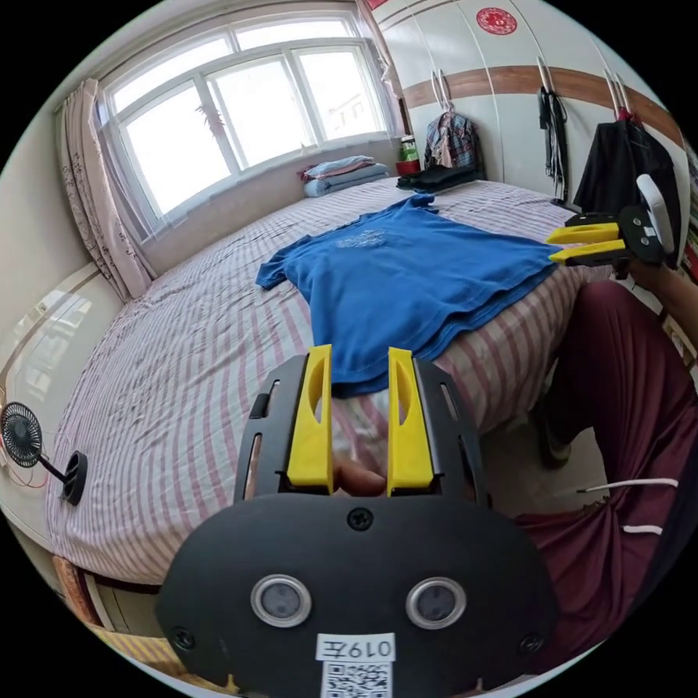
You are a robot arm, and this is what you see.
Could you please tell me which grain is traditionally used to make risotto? Short-grain rice, such as Arborio.
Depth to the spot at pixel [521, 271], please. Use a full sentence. From the viewpoint of this photo, the spot at pixel [521, 271] is 39.8 cm away.
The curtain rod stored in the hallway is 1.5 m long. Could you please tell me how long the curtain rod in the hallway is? The curtain rod in the hallway is 1.5 m long.
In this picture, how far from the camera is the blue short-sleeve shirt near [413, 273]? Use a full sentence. The depth at the blue short-sleeve shirt near [413, 273] is 51.9 cm.
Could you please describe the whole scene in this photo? A blue short-sleeve shirt is spread out on a bed with a striped cover, beneath a large bright window. A black gripper with yellow jaws is in the foreground, and a similar one is held by a person in dark red trousers on the right. Clothes hang along the pale wardrobe doors, and a small black fan sits on the left.
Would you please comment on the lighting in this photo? Daylight comes through the window, which looks overexposed, while the room is clearly visible.
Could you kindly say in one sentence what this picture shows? It shows a wide fisheye view of a bedroom where grippers with yellow jaws are positioned around a blue shirt laid on a bed.
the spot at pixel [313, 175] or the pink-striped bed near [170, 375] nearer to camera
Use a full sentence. Of the pink-striped bed near [170, 375] and the spot at pixel [313, 175], the one nearer the lens is the pink-striped bed near [170, 375].
